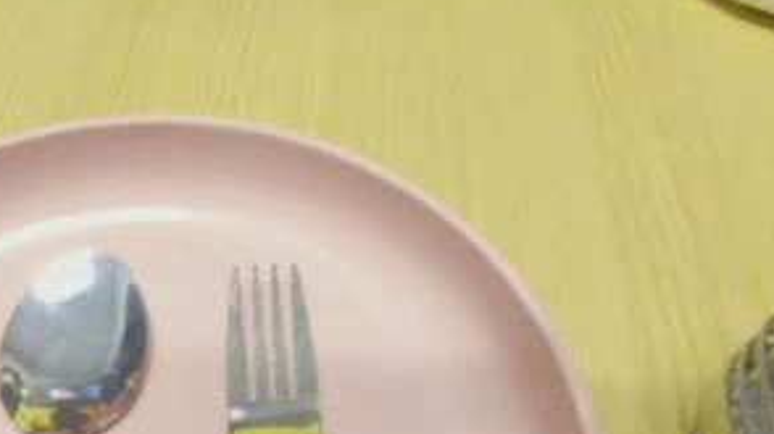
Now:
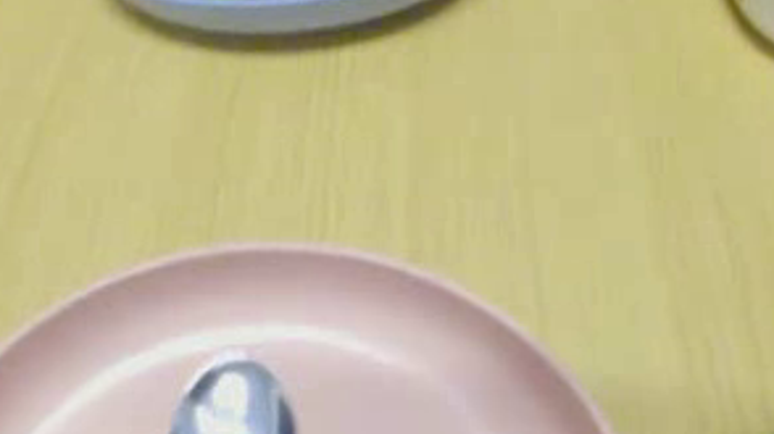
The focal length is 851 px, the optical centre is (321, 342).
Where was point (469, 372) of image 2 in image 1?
[380, 258]
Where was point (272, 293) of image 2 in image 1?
[159, 172]
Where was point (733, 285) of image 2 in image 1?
[677, 208]
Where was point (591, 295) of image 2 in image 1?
[519, 207]
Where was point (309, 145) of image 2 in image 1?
[219, 52]
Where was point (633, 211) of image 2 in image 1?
[567, 131]
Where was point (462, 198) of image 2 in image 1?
[380, 107]
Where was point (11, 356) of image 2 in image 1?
out of view
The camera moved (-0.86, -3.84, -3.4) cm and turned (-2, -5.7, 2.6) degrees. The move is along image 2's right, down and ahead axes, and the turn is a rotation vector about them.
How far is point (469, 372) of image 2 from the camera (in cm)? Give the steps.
Match in image 1: (380, 258)
Lens distortion: too large to triangulate
Depth ~ 23.1 cm
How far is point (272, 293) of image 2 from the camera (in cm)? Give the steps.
Match in image 1: (159, 172)
Lens distortion: too large to triangulate
Depth ~ 24.5 cm
